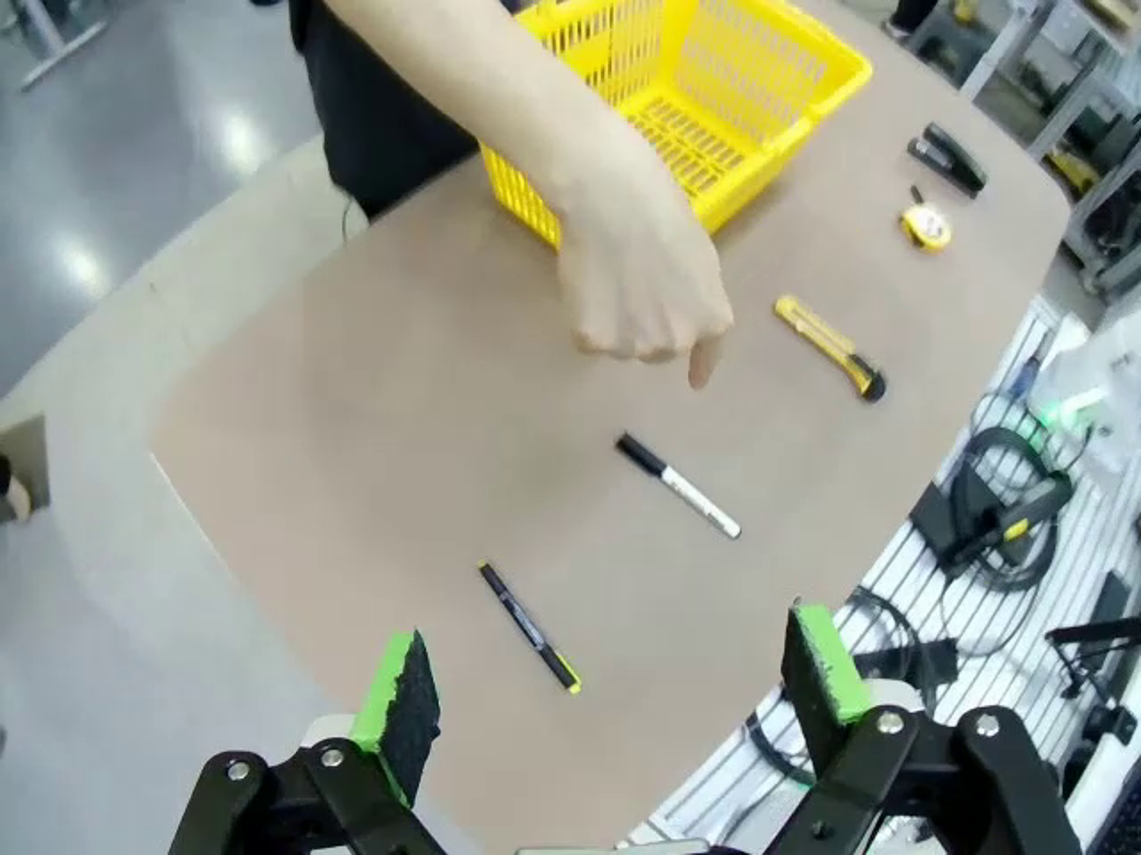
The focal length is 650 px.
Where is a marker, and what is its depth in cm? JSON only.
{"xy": [628, 444], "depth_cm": 56.4}
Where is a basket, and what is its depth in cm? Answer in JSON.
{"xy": [726, 84], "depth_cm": 65.1}
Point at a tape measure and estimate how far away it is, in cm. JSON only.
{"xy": [929, 230], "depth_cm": 66.8}
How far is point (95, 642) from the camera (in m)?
1.24
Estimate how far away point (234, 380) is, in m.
0.57
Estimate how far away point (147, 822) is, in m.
1.12
